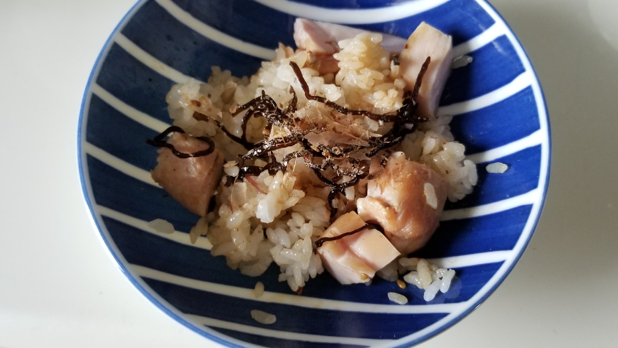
the pale pink chicken meat near (329, 40) major axis length	3.7 cm.
width (the cooked white rice near (295, 191))	8.7 cm.
true length of the dark seaweed strip near (176, 152)	2.1 cm.
which farther the pale pink chicken meat near (329, 40) or the browned chicken piece near (404, 203)	The pale pink chicken meat.
width (the pale pink chicken meat near (329, 40))	1.6 cm.
